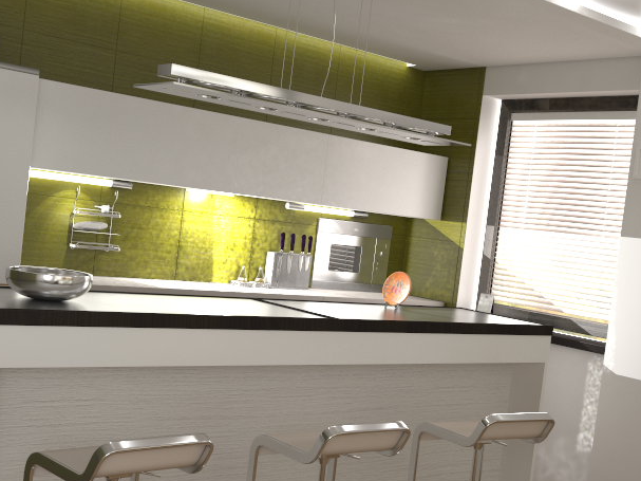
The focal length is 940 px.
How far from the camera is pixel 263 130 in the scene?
5422 millimetres

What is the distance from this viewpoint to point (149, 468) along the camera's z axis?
278 centimetres

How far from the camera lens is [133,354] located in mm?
3360

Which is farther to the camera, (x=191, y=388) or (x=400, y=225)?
(x=400, y=225)

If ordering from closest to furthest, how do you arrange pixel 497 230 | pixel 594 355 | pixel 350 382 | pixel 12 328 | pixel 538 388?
pixel 12 328 → pixel 350 382 → pixel 538 388 → pixel 594 355 → pixel 497 230

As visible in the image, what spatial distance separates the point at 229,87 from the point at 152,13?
1.76 meters

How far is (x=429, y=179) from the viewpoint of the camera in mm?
6293

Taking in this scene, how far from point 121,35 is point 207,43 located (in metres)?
0.55

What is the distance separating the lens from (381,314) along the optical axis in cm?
443

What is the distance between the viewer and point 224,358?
142 inches

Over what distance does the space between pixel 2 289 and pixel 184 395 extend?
0.82 m

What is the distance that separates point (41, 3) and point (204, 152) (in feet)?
3.70

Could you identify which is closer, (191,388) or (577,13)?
(191,388)

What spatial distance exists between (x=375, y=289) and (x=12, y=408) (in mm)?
3534

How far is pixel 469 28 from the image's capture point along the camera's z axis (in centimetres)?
511

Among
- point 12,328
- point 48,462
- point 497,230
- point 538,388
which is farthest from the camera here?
point 497,230

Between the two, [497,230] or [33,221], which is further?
[497,230]

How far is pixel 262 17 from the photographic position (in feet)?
18.0

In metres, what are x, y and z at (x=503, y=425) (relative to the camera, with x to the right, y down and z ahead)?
(0.74, 0.74, 3.75)

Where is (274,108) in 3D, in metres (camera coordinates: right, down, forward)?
(-0.20, -0.56, 3.99)

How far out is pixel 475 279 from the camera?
6.34 m

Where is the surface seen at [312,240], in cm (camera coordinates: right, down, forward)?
(-5, 0, 594)

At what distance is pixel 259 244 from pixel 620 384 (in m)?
2.30
